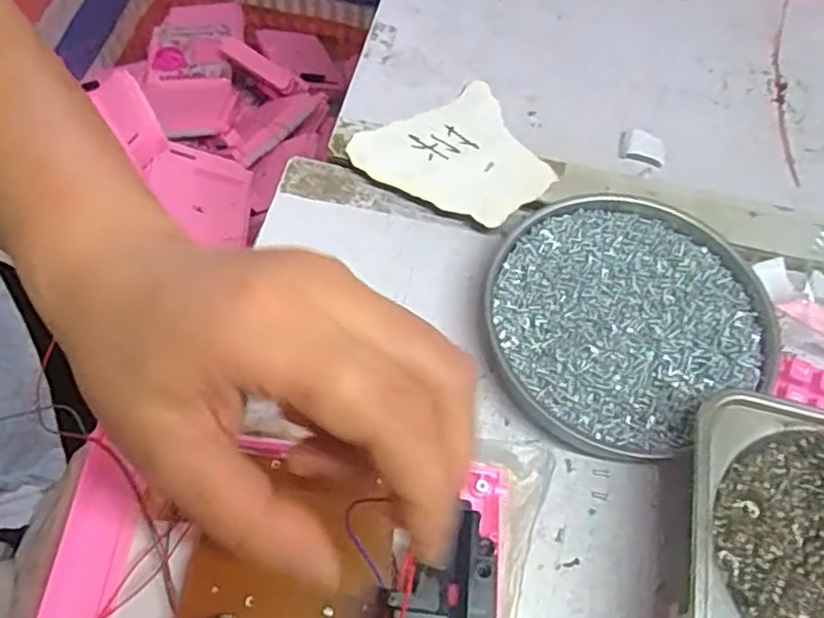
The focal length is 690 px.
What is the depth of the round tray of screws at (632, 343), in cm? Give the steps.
Edges: (482, 326), (780, 328)
True size: about 14.6 cm
Size in pixels = sqrt((780 - 482)^2 + (328 - 326)^2) = 298 px
Depth = focal length * true size / size in pixels = 690 * 14.6 / 298 = 33.8 cm
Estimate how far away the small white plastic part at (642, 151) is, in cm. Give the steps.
Edges: (619, 141), (666, 154)
True size: about 2.8 cm
Size in pixels = sqrt((666 - 619)^2 + (154 - 141)^2) = 49 px
Depth = focal length * true size / size in pixels = 690 * 2.8 / 49 = 39.4 cm
